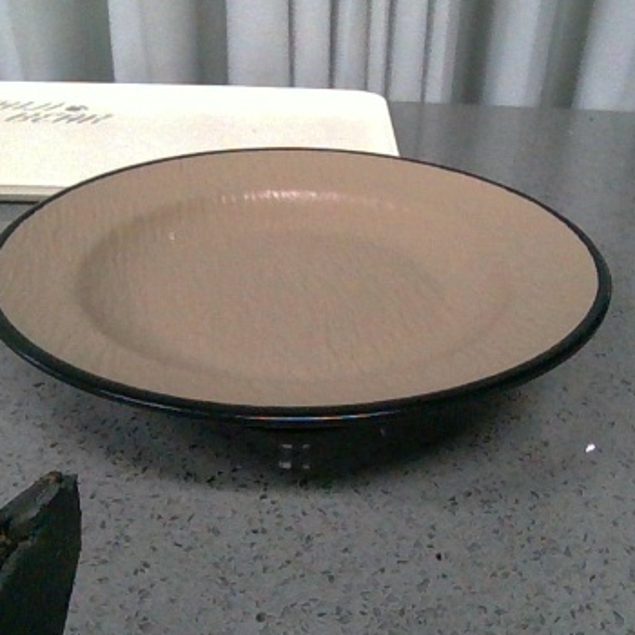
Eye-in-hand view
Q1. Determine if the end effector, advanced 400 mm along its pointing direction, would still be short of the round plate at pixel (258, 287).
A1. no

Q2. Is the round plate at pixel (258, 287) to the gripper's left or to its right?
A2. left

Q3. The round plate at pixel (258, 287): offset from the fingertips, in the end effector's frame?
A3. left by 25 mm, down by 64 mm and forward by 194 mm

